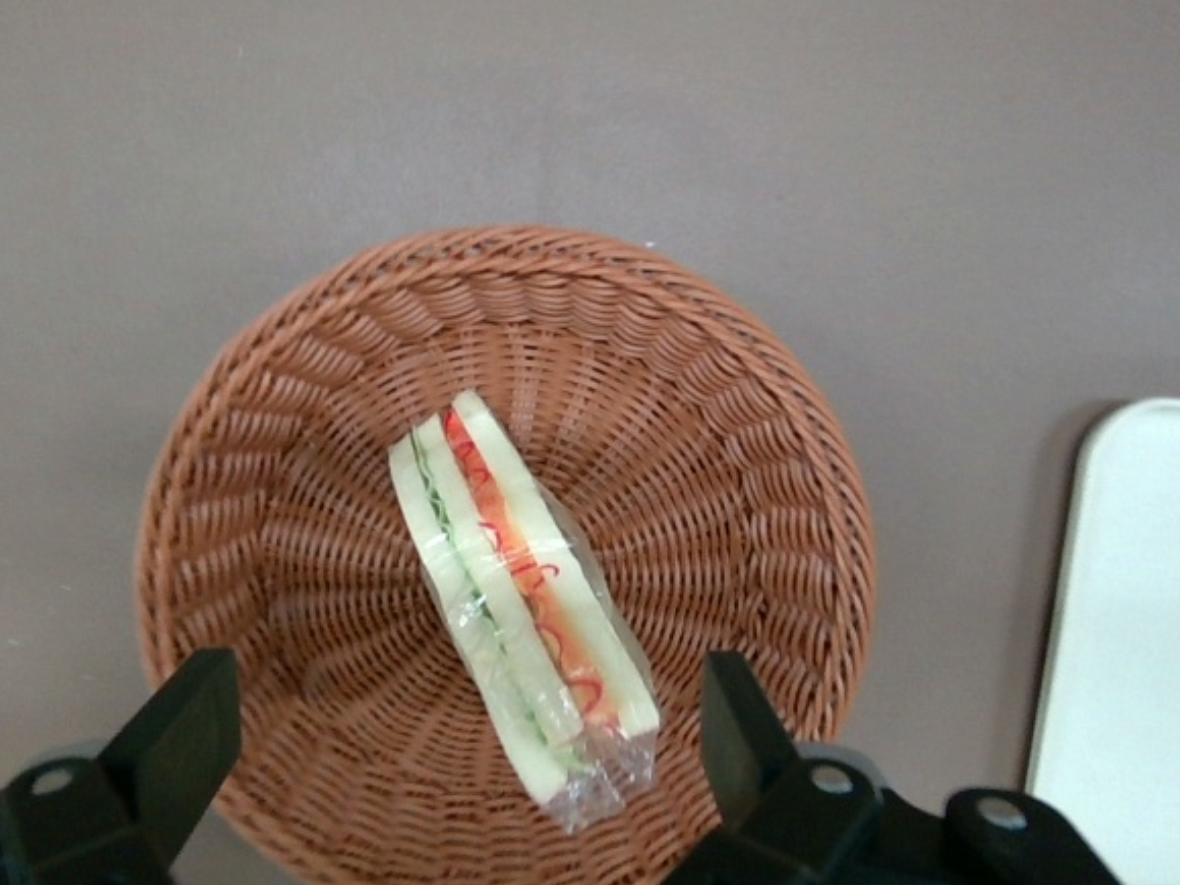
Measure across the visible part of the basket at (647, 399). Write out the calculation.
Real size ≈ 28.6 cm
Edges: (139, 557), (871, 557)
Size in the image = 871 - 139 = 732 px
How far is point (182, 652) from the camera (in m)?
0.314
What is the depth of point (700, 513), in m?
0.350
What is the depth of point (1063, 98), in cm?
35.0
